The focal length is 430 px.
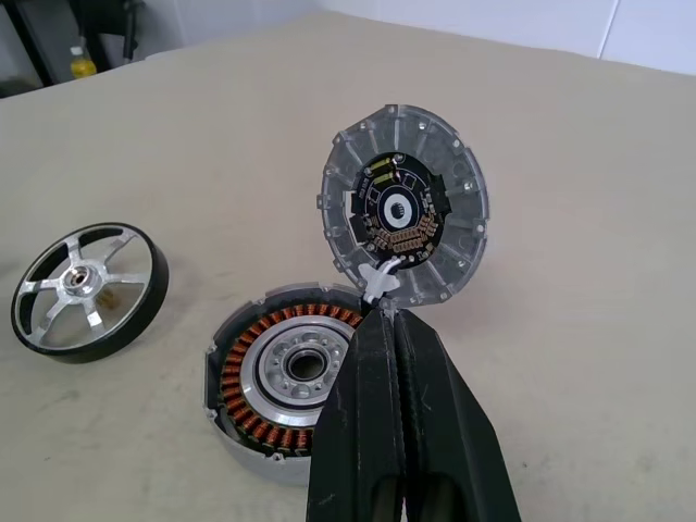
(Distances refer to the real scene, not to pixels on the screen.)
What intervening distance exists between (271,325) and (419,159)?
10.5 cm

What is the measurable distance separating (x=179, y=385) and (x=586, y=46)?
0.586 meters

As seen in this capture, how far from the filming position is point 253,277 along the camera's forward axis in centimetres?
26.5

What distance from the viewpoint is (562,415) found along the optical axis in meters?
0.189

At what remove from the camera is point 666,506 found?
16.1 cm

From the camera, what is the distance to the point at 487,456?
6.2cm

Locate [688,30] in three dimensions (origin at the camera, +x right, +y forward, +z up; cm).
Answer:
(36.7, 44.9, 24.2)

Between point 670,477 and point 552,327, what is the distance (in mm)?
78

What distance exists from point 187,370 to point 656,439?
216 mm

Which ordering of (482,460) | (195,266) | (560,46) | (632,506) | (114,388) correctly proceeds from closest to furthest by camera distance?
(482,460) → (632,506) → (114,388) → (195,266) → (560,46)

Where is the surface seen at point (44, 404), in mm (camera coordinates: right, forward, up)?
(-145, 207, -71)

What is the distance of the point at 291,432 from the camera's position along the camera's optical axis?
0.170 metres

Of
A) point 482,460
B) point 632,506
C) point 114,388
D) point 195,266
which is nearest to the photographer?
point 482,460

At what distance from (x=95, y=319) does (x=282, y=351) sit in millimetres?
105

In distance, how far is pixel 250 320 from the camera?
8.45 inches

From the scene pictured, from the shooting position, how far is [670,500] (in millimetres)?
162

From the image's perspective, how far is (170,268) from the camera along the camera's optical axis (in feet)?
0.918

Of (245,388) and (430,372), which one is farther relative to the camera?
(245,388)

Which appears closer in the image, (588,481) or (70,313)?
(588,481)

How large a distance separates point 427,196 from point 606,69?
47.1 centimetres

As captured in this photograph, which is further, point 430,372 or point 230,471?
point 230,471

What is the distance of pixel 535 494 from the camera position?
0.167 m

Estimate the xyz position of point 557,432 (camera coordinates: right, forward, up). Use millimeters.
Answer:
(94, 184, -75)
